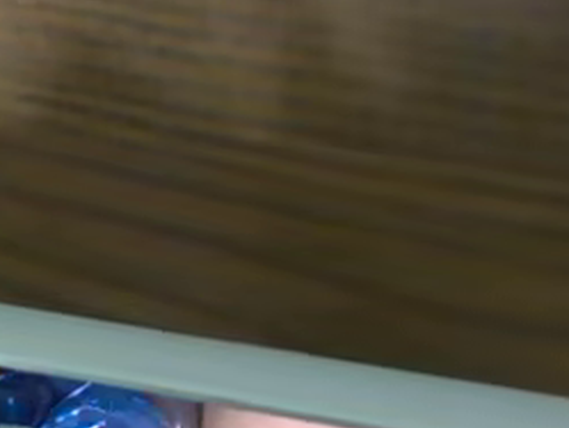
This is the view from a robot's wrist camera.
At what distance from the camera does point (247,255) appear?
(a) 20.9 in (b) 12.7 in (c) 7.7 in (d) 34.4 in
c
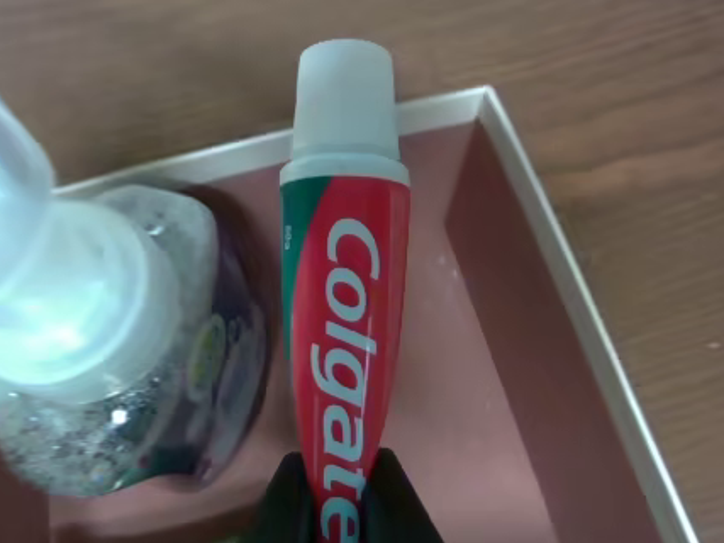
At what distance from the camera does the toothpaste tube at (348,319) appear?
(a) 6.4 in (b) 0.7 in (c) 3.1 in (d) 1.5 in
c
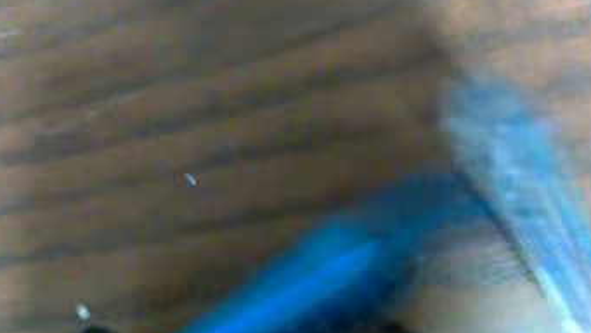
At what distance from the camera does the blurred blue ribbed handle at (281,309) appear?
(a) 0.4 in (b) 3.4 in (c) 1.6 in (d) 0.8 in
b
